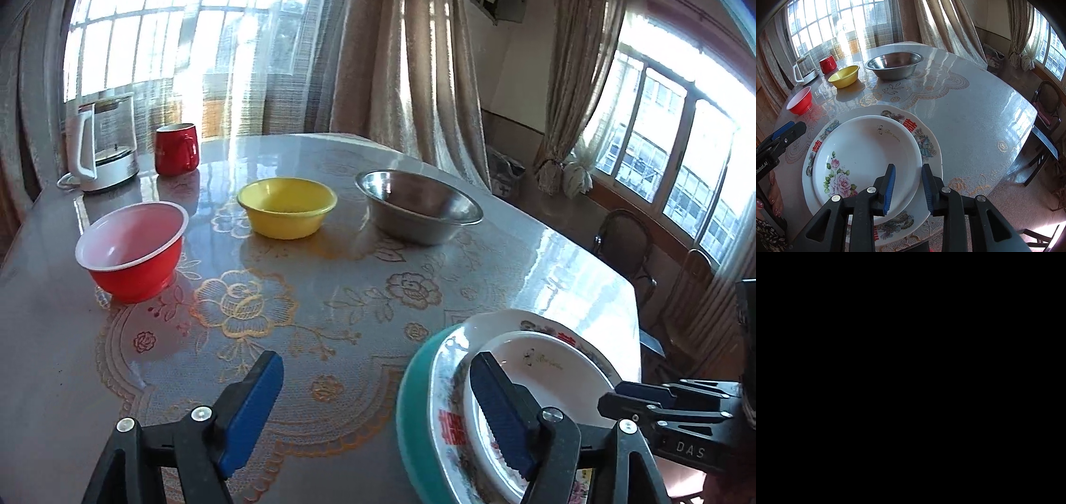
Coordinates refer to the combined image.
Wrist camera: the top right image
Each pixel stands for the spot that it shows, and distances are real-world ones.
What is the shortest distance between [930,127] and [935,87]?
0.136m

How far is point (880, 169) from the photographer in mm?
140

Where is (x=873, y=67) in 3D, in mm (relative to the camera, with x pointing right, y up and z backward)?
(-106, 207, -312)

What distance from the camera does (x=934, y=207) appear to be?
0.065 metres

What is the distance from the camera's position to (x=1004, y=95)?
0.267 m

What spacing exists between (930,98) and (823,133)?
0.229 m

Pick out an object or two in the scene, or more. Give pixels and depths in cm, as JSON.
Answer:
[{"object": "rose plate", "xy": [864, 155], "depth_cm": 15.0}, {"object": "patterned plate", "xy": [926, 147], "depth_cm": 13.9}]

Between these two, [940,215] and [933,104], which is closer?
[940,215]

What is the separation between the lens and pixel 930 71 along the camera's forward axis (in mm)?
344

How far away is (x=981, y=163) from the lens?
0.161 metres

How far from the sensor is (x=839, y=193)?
12.6 cm

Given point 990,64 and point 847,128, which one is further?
point 990,64

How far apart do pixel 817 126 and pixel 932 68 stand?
0.386 m

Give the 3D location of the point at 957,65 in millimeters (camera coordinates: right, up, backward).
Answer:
(196, 276, -382)

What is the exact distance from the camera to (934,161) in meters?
0.128

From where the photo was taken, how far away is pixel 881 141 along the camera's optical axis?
15.3 centimetres

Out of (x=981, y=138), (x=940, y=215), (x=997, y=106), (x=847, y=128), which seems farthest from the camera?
(x=997, y=106)
